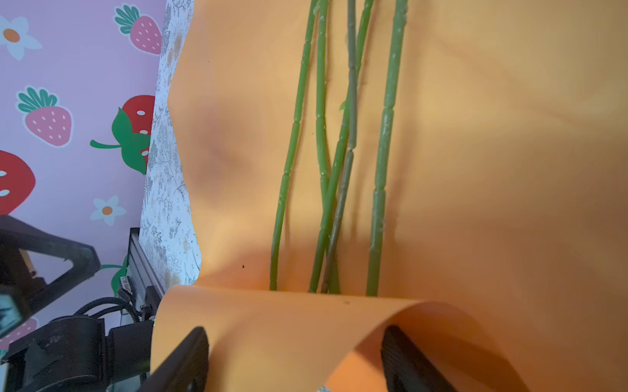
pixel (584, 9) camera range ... 9.2 centimeters
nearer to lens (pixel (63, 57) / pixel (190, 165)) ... pixel (190, 165)
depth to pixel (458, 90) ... 11.6 centimeters
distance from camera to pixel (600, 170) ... 8.7 centimeters
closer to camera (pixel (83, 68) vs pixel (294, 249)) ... pixel (294, 249)
